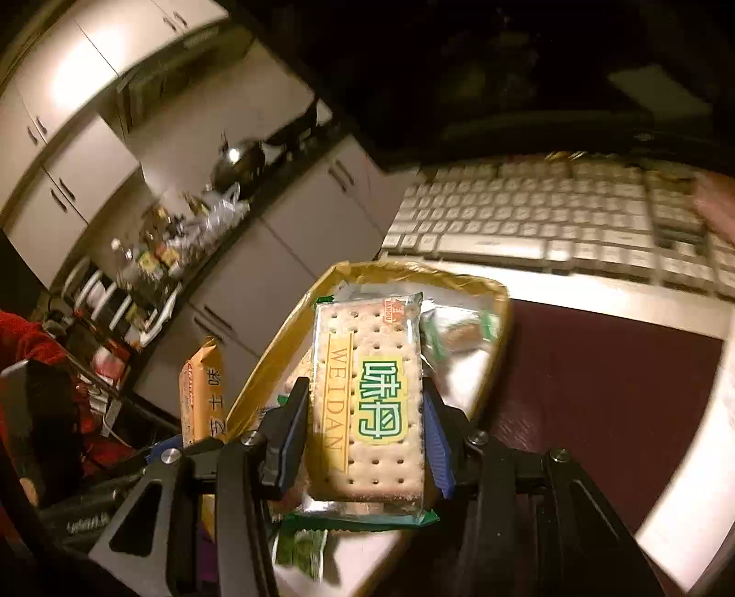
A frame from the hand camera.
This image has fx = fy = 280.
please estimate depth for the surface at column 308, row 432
about 10.3 cm
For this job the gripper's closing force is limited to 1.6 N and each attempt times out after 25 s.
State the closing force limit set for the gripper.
1.6 N
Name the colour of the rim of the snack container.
The rim is golden yellow.
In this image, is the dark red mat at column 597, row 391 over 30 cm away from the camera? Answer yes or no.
no
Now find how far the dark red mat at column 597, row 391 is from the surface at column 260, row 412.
about 27.7 cm
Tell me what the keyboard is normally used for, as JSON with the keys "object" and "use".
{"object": "keyboard", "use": "typing text and commands into a computer"}
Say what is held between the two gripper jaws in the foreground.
A wrapped cracker packet
